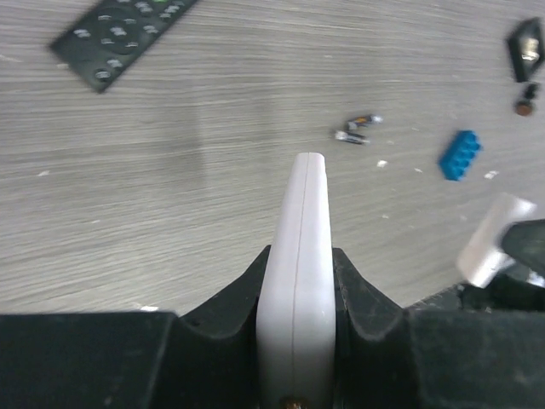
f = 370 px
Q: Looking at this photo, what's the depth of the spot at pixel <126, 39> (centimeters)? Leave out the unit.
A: 26.3
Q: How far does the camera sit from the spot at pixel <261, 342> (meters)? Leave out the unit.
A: 0.073
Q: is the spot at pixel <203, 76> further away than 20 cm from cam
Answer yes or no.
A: yes
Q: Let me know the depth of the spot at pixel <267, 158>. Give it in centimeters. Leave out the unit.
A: 34.1
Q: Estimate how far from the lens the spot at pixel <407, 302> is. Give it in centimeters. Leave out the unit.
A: 46.5
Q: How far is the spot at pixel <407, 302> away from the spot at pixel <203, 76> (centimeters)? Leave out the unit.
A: 36.5
